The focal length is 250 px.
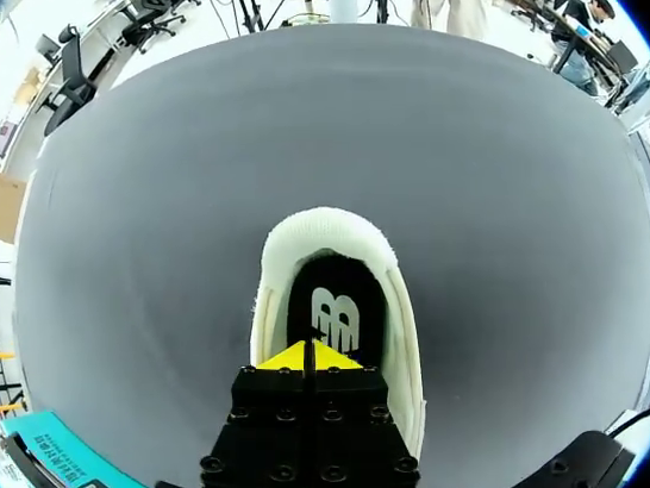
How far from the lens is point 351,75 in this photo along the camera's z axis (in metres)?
0.236

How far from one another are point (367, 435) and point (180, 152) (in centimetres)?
29.0

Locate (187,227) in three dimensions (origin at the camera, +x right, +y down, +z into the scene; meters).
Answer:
(-0.128, -0.015, 0.211)

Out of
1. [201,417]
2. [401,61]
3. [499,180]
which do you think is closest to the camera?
[201,417]

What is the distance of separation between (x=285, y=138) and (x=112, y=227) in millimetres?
230

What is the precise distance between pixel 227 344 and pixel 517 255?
26.9 centimetres

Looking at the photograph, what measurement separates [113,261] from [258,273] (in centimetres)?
18.8

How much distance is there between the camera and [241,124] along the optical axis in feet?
0.758

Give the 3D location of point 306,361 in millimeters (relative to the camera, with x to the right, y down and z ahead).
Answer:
(-7, 47, 93)

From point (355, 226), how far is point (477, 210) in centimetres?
16.9

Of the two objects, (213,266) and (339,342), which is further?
(213,266)

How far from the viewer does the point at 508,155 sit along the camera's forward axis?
0.204 m

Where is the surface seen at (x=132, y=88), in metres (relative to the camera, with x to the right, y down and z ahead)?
(-0.335, -0.280, 0.282)

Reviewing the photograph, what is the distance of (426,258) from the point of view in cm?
19.0

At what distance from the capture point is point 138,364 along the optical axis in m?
0.186

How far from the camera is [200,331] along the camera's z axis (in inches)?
7.48

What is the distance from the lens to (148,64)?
298mm

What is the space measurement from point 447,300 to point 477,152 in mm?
149

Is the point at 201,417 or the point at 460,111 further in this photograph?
the point at 460,111

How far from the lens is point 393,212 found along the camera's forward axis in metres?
0.199

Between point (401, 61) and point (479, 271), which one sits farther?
point (401, 61)

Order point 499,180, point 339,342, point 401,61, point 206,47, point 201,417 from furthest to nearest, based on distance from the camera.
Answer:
point 206,47, point 401,61, point 499,180, point 201,417, point 339,342

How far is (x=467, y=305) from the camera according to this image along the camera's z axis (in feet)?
0.587
